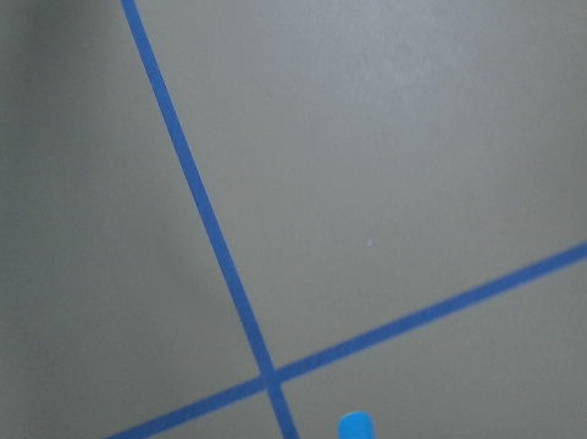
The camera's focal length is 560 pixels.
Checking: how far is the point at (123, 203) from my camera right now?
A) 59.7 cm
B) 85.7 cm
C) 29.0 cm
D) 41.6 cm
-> D) 41.6 cm
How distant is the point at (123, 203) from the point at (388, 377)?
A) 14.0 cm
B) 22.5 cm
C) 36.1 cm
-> B) 22.5 cm
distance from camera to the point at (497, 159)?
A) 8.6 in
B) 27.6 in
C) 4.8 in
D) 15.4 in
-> D) 15.4 in
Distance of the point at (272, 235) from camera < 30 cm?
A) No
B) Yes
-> A) No
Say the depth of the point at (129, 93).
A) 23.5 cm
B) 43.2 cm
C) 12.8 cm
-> B) 43.2 cm
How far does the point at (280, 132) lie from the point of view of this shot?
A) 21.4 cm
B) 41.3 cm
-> B) 41.3 cm
